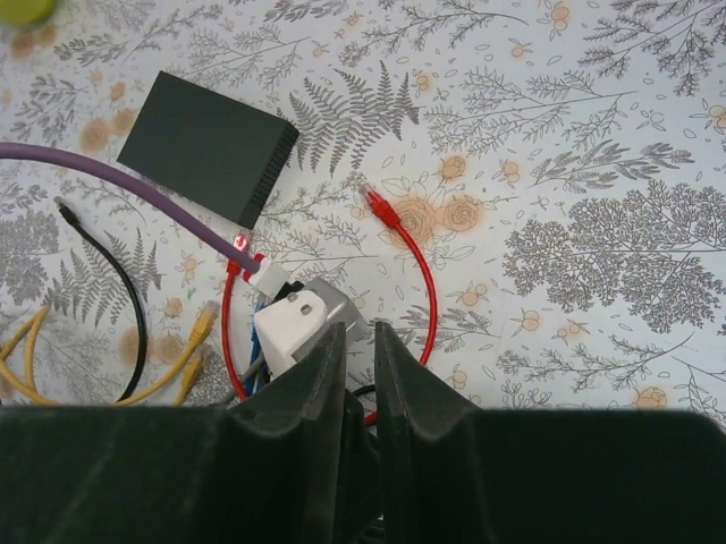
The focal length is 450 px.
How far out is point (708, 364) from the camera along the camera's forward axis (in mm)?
294

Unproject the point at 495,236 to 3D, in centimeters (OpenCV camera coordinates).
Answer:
(10.2, -3.1, 34.4)

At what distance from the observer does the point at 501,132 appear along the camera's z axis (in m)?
0.352

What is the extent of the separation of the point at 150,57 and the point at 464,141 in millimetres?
350

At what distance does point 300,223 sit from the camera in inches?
15.50

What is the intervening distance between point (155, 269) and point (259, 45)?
0.239m

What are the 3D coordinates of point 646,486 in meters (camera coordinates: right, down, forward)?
(0.019, 0.014, 0.030)

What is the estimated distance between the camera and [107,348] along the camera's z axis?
44.1 cm

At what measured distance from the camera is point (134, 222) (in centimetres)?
44.8

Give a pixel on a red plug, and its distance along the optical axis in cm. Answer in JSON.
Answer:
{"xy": [374, 205], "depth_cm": 37.0}

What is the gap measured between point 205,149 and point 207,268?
0.356ft

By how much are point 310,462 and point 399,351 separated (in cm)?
5.7

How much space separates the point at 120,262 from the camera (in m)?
0.448

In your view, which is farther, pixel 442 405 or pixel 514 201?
pixel 514 201

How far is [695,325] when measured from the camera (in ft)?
0.981

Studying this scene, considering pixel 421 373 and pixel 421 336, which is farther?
pixel 421 336

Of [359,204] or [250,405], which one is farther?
[359,204]

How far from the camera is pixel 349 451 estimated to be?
25.6 centimetres
